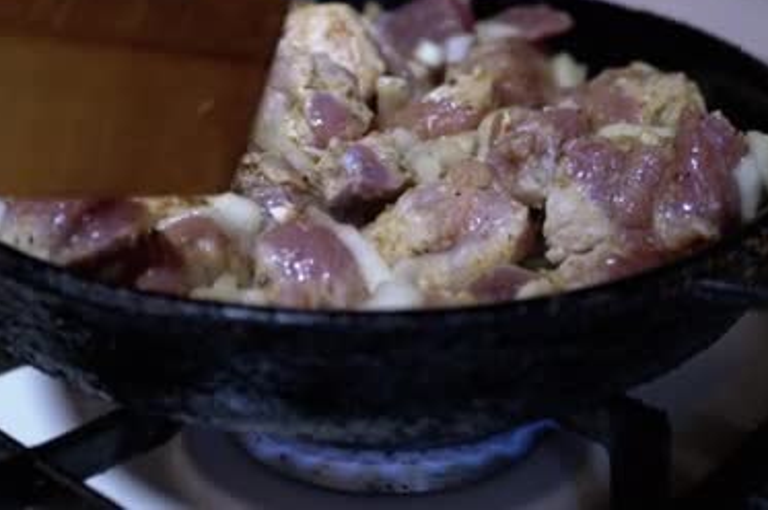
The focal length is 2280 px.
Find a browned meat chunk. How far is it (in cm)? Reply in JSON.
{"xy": [641, 198], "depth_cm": 70.4}
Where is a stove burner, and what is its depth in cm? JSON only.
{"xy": [394, 463], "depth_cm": 70.4}
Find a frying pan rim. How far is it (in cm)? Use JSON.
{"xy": [499, 313], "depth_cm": 60.9}
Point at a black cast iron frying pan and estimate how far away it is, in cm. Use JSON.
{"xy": [419, 348], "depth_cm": 61.2}
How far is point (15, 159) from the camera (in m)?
0.650
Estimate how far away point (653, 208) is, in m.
0.698
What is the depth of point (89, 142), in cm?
66.0
